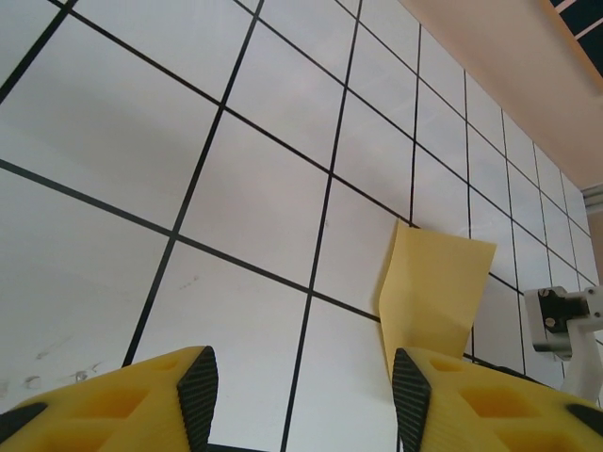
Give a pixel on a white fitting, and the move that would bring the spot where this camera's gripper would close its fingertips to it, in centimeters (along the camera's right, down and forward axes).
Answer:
(561, 320), offset (16.1, 2.3, 13.6)

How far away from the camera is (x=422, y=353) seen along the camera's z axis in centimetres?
8.4

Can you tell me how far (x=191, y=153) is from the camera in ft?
0.76

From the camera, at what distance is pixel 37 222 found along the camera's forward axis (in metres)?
0.17

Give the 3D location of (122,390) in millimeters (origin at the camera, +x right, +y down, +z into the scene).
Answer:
(-34, 31, 71)

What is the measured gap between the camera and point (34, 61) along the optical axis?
19.0 centimetres

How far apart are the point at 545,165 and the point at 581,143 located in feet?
0.28

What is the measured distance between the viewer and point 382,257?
311mm

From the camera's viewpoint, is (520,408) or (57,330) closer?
(520,408)

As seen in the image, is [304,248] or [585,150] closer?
[304,248]

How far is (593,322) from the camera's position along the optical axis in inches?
8.79

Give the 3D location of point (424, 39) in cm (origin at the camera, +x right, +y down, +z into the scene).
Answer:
(16.0, -24.3, 47.5)

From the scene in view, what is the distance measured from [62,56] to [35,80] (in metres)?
0.02

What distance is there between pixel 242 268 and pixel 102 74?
138 mm

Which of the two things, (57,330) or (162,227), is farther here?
(162,227)

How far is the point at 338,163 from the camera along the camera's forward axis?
31.0cm

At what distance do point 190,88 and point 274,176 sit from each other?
80mm

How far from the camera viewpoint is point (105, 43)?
21.6 centimetres
